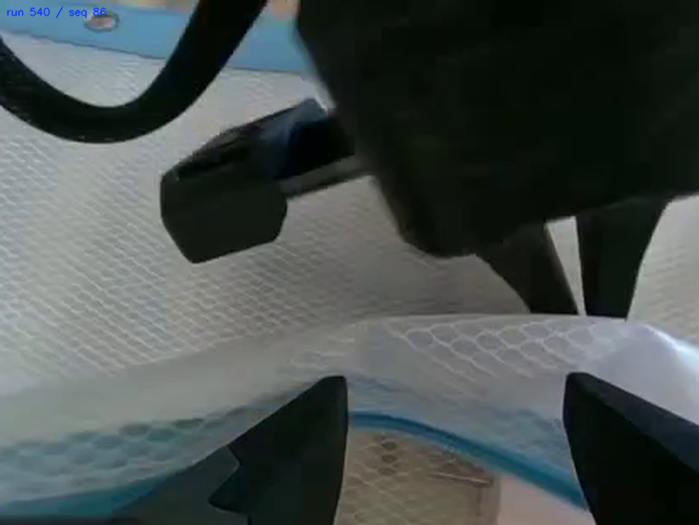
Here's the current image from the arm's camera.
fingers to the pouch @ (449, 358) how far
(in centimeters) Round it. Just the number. 3
